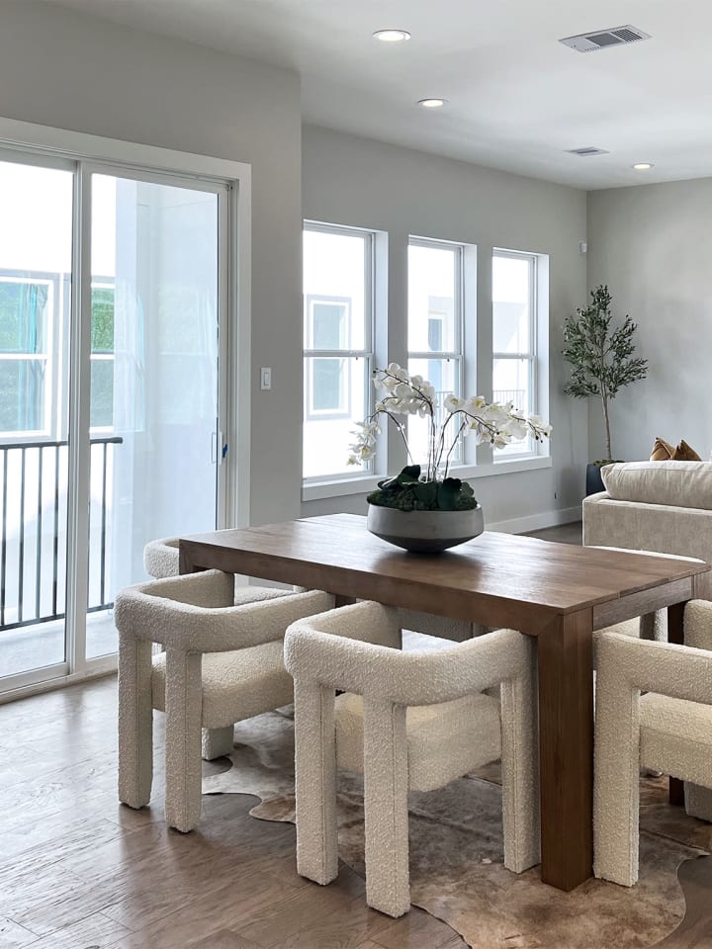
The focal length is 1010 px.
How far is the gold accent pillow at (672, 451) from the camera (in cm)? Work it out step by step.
Edges: (649, 456), (700, 457)
True size ≈ 26.2 cm
Size in pixels = √((700 − 649)² + (457 − 456)²) = 51 px
Depth = focal length × true size ÷ size in pixels = 1010 × 26.2 ÷ 51 = 518.9 cm
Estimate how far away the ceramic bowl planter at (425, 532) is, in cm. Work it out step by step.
Edges: (366, 527), (484, 529)
True size ≈ 33.9 cm
Size in pixels = √((484 − 366)² + (529 − 527)²) = 118 px
Depth = focal length × true size ÷ size in pixels = 1010 × 33.9 ÷ 118 = 290.2 cm
